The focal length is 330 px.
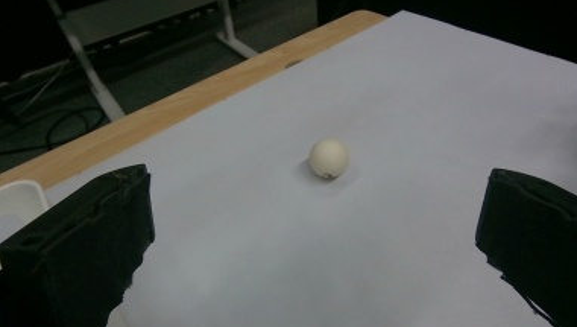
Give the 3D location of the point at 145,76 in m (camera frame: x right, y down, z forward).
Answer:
(-0.781, -0.471, 1.780)

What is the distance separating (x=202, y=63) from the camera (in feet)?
6.07

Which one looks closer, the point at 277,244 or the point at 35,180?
the point at 277,244

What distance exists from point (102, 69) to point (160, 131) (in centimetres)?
174.3

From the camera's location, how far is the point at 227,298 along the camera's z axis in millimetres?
263

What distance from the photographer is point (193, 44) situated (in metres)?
2.01

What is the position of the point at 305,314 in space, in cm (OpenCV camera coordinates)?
(1.3, 11.5, 25.2)

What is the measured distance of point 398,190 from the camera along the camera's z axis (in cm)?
33.0

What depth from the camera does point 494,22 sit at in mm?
668

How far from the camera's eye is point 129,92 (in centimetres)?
168.6

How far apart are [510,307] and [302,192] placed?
193 millimetres

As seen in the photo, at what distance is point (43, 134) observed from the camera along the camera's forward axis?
58.34 inches

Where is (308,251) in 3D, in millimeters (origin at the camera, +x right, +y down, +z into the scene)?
(18, 77, 288)

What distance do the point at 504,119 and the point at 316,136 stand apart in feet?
0.74

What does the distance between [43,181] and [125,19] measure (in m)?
1.40

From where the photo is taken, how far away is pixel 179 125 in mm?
424

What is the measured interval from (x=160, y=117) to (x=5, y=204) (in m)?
0.25

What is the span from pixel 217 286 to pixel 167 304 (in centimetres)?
4.1

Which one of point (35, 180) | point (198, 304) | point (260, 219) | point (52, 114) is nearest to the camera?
point (198, 304)

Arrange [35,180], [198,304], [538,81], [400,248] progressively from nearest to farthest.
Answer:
[198,304] → [400,248] → [35,180] → [538,81]

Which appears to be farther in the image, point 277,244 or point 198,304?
point 277,244

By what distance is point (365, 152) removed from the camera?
36.9 centimetres

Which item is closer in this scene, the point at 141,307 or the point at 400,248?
the point at 141,307
